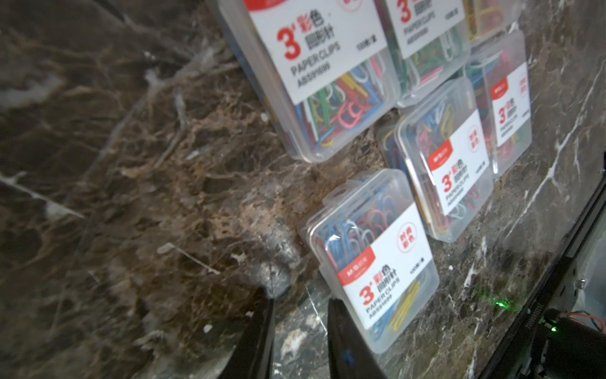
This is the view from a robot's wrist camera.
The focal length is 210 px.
Please verify whether the lens is less than 50 mm from the surface at <394, 128>. Return a boolean. False
How far is the surface at <544, 116> located from the surface at <394, 128>? Report lengths in millimeters. 216
Report the depth value at the surface at <544, 116>. Report lengths in millimeters. 204
Depth-wise, the surface at <323, 82> or the surface at <526, 155>: which comes first? surface at <323, 82>
